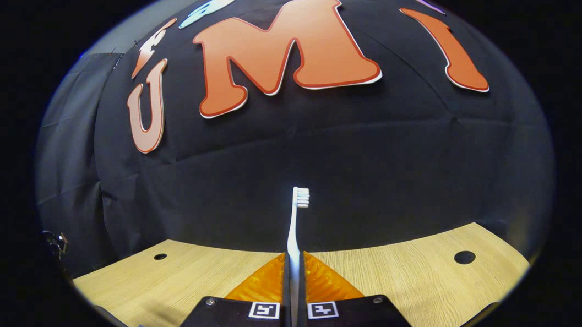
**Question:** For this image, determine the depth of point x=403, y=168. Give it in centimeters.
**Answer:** The depth is 28.5 cm.

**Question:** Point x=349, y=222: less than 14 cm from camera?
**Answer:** no

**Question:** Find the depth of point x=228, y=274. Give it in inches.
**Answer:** I'd estimate 12.0 in.

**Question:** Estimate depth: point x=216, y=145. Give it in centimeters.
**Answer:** Depth: 36.1 cm.

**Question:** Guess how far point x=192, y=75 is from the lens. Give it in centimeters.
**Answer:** Point x=192, y=75 sits about 33.5 cm away.

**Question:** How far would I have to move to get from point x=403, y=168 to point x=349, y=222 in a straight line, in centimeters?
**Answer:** Best guess: 16.4 cm.

